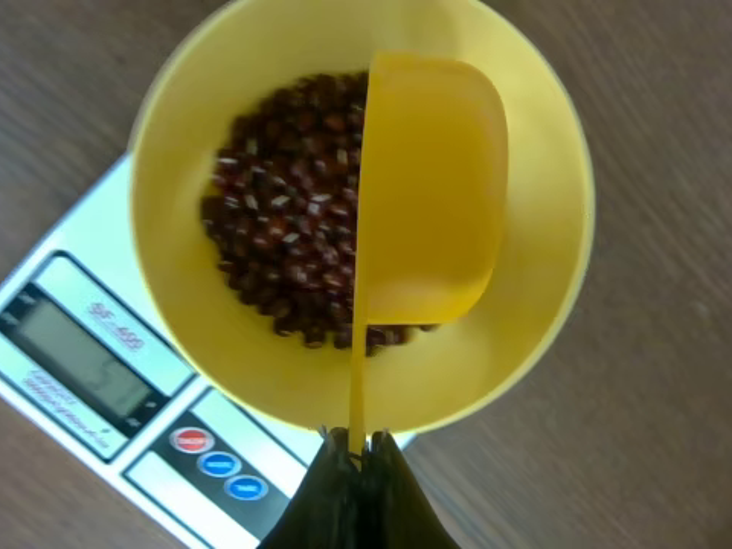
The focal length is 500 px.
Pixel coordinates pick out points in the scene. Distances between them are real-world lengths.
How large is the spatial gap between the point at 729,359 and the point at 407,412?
191 millimetres

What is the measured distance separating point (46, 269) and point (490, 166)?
0.16m

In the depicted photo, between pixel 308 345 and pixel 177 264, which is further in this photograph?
pixel 308 345

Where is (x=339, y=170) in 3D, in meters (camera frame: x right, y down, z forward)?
(-0.008, -0.033, 0.155)

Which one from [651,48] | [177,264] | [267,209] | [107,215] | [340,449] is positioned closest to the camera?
[340,449]

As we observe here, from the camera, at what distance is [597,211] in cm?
22.3

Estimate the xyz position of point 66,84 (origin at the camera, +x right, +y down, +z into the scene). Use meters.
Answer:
(-0.118, -0.075, 0.193)

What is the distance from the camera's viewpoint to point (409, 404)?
0.14m

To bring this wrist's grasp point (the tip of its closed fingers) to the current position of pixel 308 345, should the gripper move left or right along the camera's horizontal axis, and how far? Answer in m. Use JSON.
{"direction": "left", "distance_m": 0.019}

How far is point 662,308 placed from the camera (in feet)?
0.76

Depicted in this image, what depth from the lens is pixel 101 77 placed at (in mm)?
194

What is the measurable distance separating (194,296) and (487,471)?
0.16 meters

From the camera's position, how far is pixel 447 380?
14.7 cm

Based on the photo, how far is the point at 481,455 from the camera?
0.744 feet

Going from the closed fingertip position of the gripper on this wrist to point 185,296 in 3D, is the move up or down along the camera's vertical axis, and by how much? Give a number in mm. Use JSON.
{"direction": "up", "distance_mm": 29}

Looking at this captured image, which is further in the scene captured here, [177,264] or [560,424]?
[560,424]

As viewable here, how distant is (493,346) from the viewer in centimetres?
14.7

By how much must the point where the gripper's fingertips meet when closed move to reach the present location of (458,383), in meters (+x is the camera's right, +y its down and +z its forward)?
(0.027, -0.003, 0.049)

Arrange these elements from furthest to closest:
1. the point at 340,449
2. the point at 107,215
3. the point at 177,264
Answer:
the point at 107,215
the point at 177,264
the point at 340,449

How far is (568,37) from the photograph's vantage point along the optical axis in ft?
0.70

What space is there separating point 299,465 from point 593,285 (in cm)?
15.1

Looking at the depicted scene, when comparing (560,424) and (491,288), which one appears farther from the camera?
(560,424)

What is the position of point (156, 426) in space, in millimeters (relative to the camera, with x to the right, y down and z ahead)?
(-81, 59, 191)

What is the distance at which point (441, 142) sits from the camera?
0.315 ft

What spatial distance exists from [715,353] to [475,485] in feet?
0.43

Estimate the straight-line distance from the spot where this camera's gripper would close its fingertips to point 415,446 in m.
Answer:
0.14

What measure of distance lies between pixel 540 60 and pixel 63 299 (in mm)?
177
